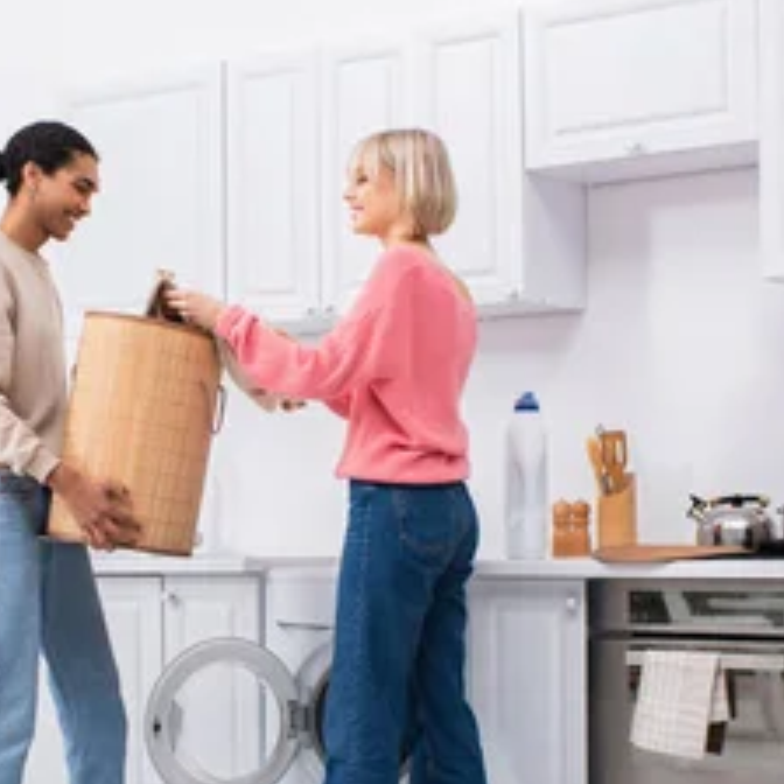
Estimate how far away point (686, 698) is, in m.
3.75
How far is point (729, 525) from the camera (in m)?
3.92
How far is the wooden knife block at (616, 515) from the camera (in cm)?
430.9
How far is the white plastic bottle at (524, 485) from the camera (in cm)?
432.8
